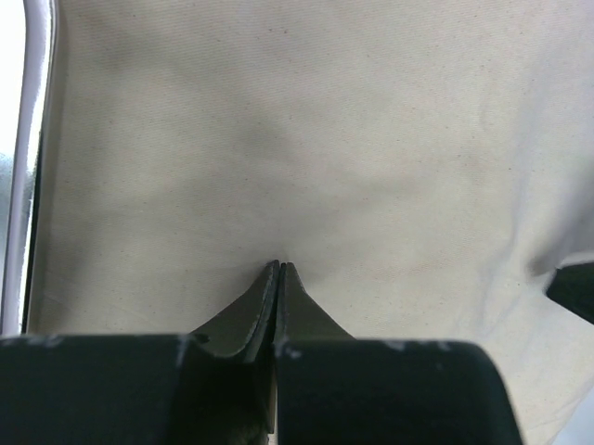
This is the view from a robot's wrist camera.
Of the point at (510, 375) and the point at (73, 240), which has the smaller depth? point at (73, 240)
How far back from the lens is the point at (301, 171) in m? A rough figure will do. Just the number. 0.13
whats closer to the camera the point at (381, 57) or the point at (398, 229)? point at (381, 57)
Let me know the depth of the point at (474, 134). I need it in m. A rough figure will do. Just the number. 0.15
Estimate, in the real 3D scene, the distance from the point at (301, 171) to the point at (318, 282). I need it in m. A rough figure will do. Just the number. 0.05
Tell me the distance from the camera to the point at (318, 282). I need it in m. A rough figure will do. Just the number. 0.16
